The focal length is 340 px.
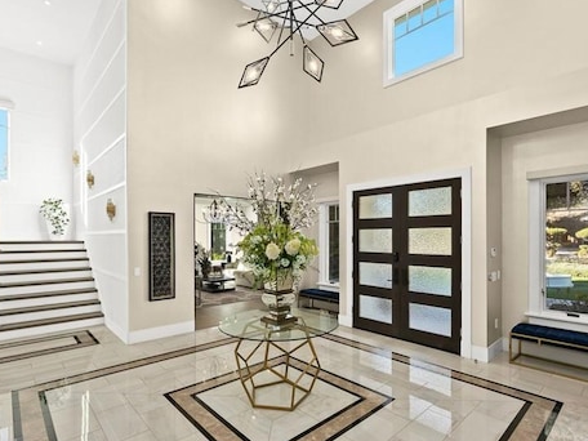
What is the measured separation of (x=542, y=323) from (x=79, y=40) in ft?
33.3

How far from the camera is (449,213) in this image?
14.9 feet

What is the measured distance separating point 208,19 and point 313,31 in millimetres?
2322

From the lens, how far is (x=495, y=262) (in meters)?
4.38

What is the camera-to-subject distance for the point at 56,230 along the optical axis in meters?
8.46

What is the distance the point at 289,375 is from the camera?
3.73 meters

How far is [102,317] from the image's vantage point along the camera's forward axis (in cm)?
594

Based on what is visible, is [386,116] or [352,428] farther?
[386,116]

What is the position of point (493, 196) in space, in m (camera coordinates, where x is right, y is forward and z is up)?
(2.55, 4.33, 0.30)

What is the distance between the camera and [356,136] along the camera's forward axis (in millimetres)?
5638

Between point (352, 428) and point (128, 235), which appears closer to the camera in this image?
point (352, 428)

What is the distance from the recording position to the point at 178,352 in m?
4.49

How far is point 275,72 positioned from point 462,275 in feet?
16.6

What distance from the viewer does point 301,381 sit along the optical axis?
357 centimetres

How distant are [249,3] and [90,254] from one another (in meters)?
5.80

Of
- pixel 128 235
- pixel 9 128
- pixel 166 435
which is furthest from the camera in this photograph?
pixel 9 128

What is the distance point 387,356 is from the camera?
430 centimetres

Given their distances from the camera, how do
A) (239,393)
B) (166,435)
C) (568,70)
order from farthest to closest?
(568,70) → (239,393) → (166,435)

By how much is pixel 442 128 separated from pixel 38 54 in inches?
370

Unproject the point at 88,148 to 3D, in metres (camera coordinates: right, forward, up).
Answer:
(-4.28, 7.25, 1.48)

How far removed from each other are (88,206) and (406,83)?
6.63m

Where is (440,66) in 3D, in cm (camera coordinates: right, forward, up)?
(217, 507, 226)
